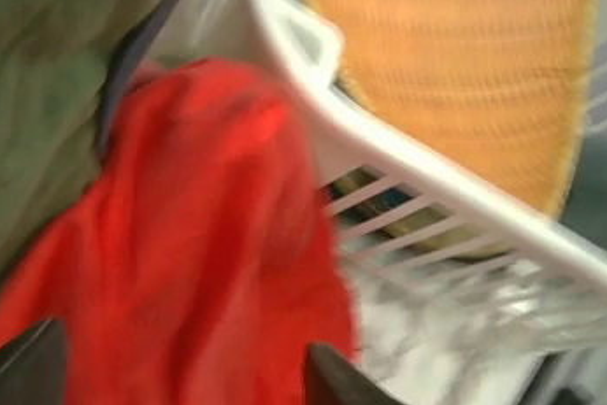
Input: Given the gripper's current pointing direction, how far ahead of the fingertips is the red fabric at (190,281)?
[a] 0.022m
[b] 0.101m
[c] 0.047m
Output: b
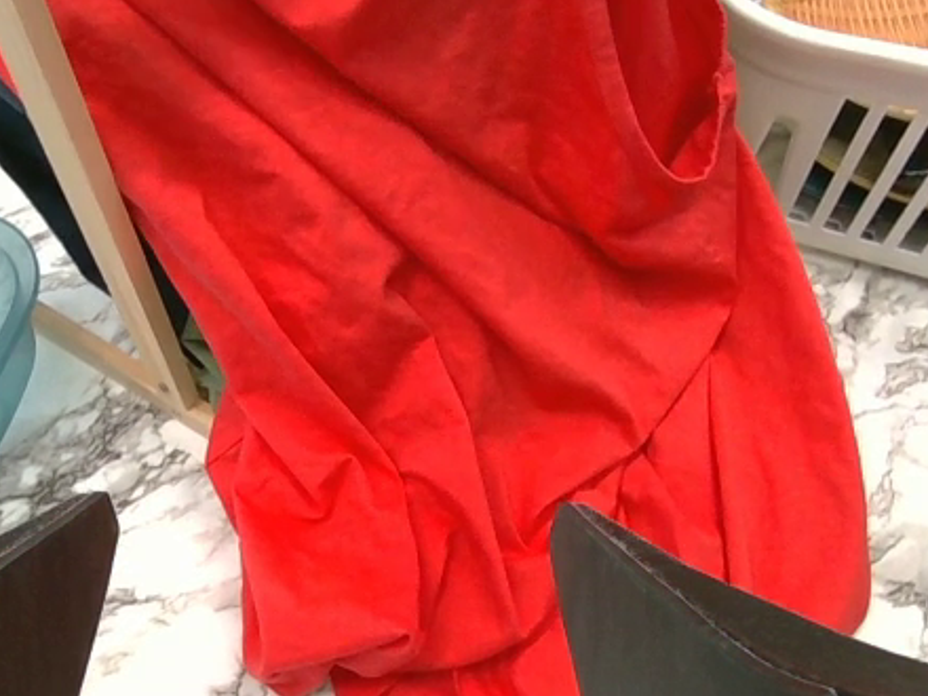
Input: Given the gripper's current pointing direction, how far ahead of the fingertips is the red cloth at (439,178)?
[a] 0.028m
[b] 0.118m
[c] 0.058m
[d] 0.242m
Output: d
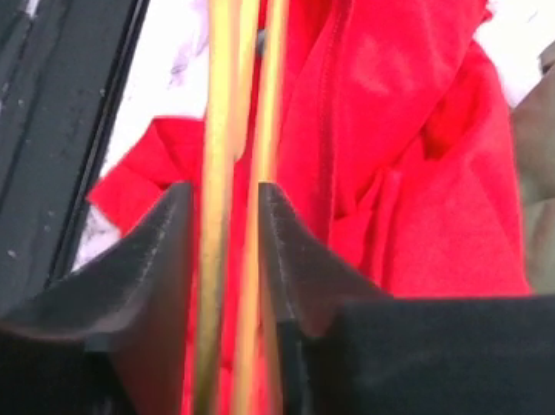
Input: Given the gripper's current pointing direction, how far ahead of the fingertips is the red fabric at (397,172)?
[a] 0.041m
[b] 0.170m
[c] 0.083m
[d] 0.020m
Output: c
